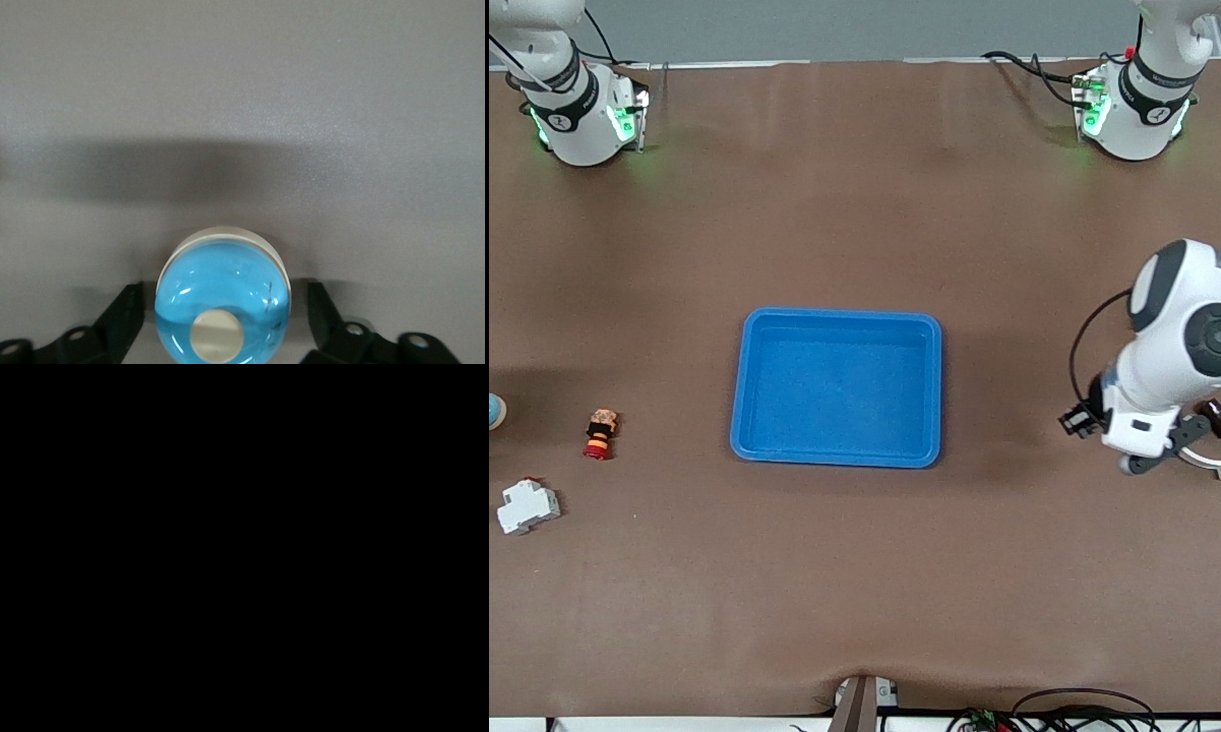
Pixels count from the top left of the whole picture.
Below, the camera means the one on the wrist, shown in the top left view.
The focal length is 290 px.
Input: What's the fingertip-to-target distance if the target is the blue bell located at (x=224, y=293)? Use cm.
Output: 5.3
